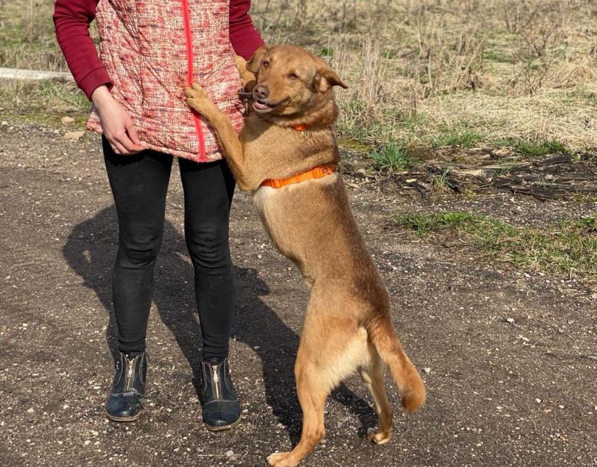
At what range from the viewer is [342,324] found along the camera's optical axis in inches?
118

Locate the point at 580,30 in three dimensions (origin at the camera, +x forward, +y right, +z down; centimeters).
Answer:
(1021, 377, -272)

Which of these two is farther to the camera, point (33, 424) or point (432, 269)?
point (432, 269)

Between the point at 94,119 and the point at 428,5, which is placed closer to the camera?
the point at 94,119

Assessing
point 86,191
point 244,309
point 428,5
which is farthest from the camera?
point 428,5

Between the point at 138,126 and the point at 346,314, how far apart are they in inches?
43.0

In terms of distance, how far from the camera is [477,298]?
4.71 meters

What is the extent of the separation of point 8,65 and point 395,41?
5159 mm

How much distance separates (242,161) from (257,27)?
8.15m

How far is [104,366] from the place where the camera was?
152 inches

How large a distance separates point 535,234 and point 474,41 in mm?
4757

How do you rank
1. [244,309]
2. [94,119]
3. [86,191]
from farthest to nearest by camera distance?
[86,191], [244,309], [94,119]

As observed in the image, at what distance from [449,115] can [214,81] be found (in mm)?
4997

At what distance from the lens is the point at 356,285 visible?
3.08 meters

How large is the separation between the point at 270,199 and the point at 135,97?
0.73 m

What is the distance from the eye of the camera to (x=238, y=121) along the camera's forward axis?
3.25m

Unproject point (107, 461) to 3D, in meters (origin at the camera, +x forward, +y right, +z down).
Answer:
(3.13, -0.78, 0.94)

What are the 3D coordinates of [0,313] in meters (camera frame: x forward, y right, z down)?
(4.45, -1.73, 0.47)

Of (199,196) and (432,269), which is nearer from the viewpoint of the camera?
(199,196)

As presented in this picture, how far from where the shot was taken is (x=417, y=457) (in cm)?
322

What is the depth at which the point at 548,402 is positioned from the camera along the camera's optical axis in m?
3.67

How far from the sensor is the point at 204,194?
3100 millimetres

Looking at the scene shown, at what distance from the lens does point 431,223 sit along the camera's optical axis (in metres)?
5.64
